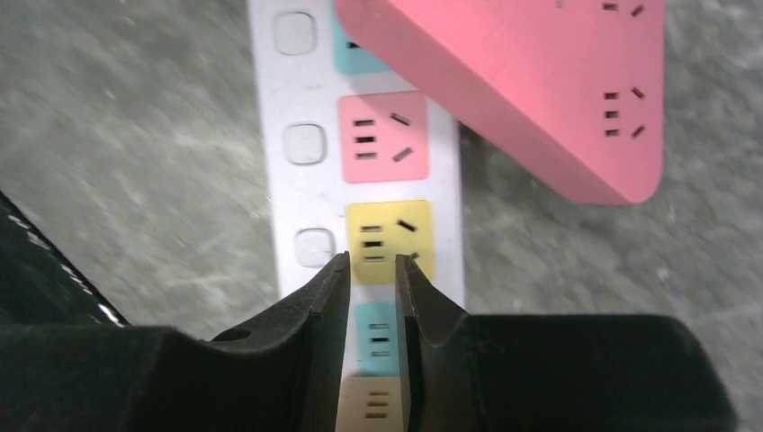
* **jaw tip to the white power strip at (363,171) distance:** 3.6 cm
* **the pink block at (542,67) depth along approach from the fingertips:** 3.0 cm
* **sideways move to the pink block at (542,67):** right by 5.3 cm
